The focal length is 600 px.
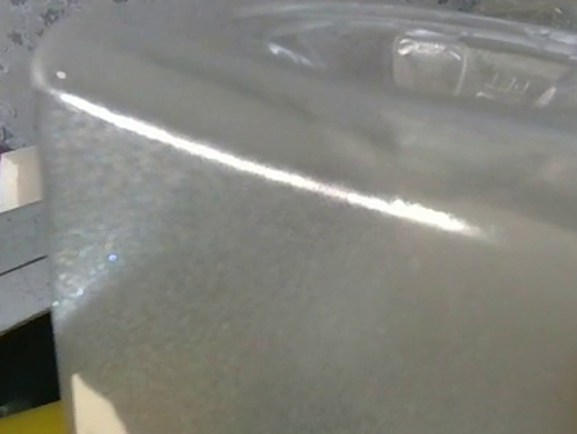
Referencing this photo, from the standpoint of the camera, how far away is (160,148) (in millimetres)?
55

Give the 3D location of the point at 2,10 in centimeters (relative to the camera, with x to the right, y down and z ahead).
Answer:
(-24.9, -18.2, 54.0)

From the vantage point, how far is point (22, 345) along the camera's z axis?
91mm

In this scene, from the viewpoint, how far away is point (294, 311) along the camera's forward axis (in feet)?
0.17

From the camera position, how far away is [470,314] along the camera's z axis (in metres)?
0.04

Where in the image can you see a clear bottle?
(411, 270)

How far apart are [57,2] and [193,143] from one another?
1.858ft

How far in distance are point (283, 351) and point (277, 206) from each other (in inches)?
0.48

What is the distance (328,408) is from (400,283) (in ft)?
0.04

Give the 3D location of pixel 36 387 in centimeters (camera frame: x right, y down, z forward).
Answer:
(-3.9, 2.6, 9.9)

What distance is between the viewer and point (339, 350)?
0.05m

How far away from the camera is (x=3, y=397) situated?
0.10 meters

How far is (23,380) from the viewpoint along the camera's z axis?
96 millimetres

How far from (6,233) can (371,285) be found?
2.89 inches

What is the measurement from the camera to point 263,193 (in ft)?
0.17
